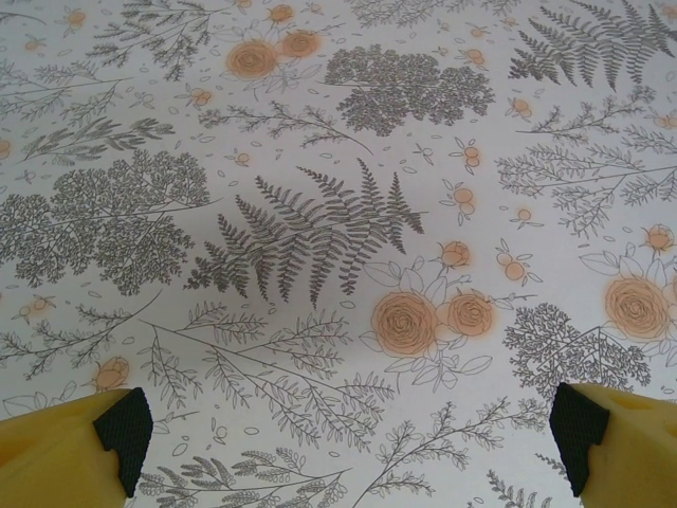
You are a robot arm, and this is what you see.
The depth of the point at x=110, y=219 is 10.8 in.
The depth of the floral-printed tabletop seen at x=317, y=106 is 12.3 in.
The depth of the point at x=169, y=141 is 11.8 in.
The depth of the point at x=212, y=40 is 13.2 in.
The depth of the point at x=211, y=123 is 12.0 in.
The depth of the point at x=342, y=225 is 10.8 in.
